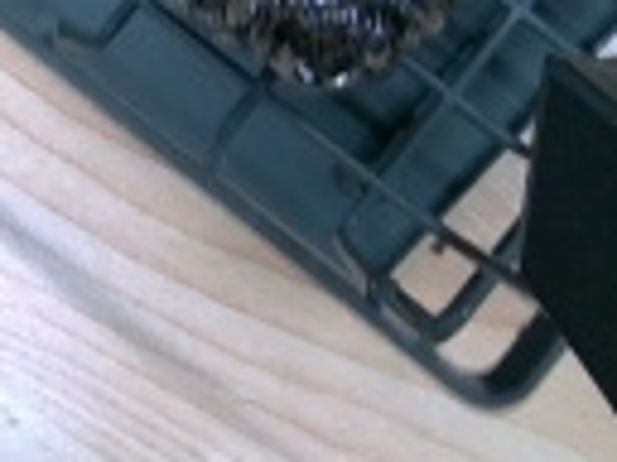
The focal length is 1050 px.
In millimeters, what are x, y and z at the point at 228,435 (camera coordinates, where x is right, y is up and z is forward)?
(-18, -44, 237)

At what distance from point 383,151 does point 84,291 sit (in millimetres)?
73

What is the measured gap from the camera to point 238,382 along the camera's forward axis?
236 millimetres

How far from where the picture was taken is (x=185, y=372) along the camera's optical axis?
23.4 cm

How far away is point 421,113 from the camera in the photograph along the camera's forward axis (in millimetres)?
206

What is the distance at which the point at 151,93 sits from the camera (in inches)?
8.33

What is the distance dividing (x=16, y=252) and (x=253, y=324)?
0.178ft

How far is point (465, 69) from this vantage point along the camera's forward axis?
197 millimetres

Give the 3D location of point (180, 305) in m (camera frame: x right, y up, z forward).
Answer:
(-0.029, -0.016, 0.232)

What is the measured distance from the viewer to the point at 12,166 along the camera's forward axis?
225mm

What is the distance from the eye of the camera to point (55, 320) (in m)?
0.230

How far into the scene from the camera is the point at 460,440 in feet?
0.793

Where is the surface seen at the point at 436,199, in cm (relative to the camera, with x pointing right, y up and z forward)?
(2.4, 0.7, 21.3)

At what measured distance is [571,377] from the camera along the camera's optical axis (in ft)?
0.793

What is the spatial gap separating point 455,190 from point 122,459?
9.4cm

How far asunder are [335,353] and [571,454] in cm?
5.5
